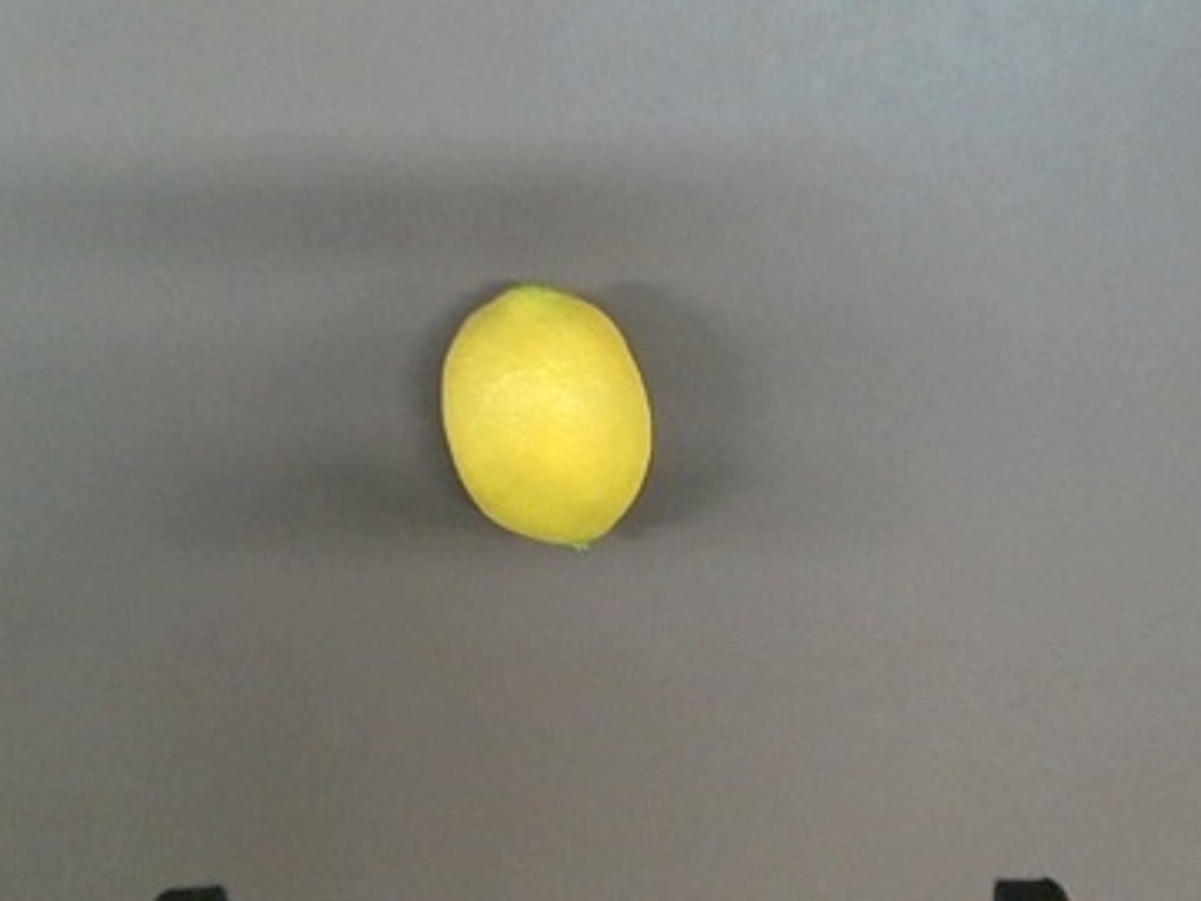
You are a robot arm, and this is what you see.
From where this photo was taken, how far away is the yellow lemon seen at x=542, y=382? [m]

0.381 m

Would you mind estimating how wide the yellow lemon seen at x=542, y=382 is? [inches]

2.4 in

